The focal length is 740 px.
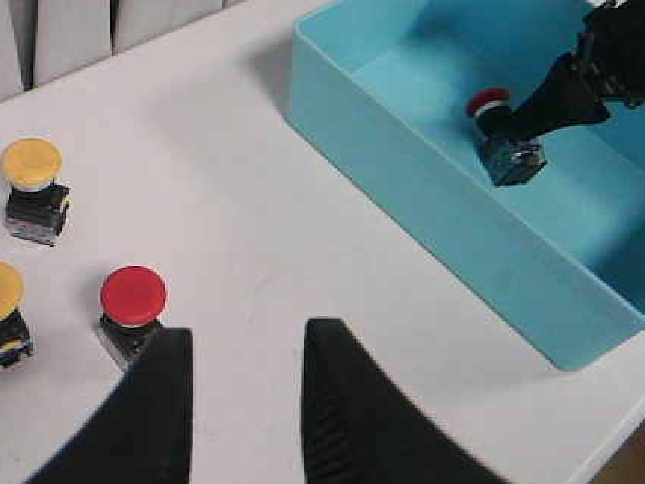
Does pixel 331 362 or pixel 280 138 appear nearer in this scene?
pixel 331 362

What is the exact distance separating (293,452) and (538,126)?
1.009ft

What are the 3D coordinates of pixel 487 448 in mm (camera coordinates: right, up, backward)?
(107, -135, -513)

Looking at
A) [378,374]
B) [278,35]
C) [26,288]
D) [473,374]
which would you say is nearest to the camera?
[378,374]

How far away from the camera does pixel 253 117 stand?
0.63 meters

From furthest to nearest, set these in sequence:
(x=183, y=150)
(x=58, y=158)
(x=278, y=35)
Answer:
(x=278, y=35)
(x=183, y=150)
(x=58, y=158)

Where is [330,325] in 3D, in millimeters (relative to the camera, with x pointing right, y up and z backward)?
(1, -13, -118)

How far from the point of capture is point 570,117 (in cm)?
55.7

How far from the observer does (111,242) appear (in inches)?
21.12

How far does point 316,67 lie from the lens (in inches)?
21.78

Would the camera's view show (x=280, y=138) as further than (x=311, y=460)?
Yes

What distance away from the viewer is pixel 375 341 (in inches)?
21.21

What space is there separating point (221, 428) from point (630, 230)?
0.38m

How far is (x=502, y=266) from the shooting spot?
53.3 cm

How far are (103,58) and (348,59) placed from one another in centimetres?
21.7

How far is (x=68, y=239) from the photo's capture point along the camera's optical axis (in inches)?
20.89

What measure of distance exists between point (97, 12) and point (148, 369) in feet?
1.75

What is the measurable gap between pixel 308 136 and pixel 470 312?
19.2 centimetres

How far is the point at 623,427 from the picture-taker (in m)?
0.55

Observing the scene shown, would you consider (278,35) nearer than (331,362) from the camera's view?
No

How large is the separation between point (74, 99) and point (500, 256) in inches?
14.22

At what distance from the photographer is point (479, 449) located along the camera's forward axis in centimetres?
51.1

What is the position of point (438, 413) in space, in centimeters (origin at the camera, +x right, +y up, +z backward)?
(7.7, -11.4, -51.9)
